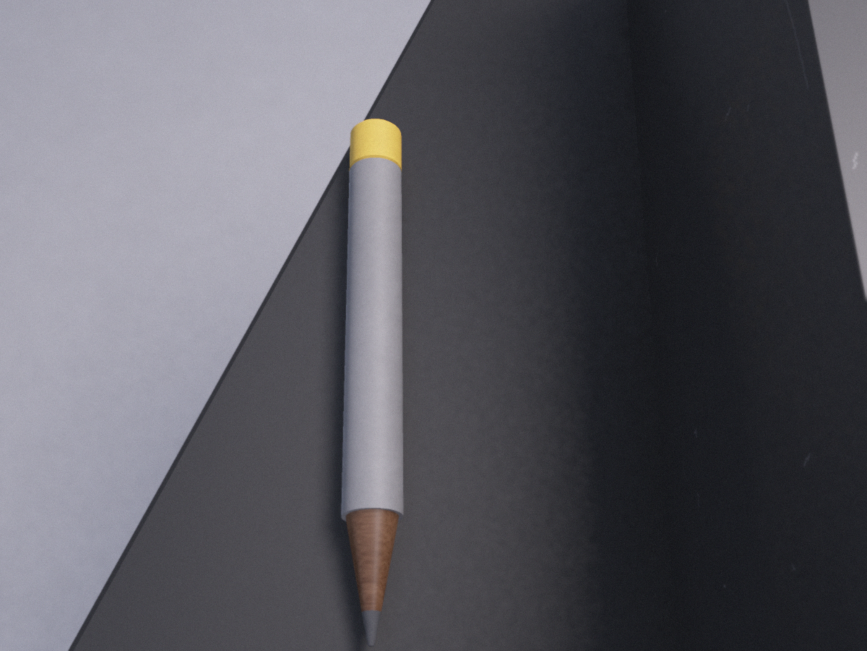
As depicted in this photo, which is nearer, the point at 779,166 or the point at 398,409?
the point at 779,166

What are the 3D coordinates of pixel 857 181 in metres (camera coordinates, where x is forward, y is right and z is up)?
(0.148, 0.064, 0.022)

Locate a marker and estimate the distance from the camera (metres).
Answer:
(373, 362), 0.248 metres

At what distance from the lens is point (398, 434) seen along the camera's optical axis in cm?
24.3

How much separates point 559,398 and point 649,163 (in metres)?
0.076

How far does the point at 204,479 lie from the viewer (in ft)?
0.817

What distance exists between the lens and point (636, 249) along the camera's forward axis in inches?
11.15

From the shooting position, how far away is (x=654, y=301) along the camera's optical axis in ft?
0.887

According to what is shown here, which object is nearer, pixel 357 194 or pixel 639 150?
pixel 357 194

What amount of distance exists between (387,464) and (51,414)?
883 mm

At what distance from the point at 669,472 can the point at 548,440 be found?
3.1 cm

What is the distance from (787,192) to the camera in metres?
0.172

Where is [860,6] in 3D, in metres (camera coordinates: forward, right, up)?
(0.165, 0.072, 0.053)

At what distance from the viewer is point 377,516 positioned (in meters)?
0.232

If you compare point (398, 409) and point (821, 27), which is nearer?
point (821, 27)

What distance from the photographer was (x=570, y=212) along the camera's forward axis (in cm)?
28.9

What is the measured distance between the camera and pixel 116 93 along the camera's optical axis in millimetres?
1225

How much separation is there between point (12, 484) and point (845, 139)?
3.248 ft
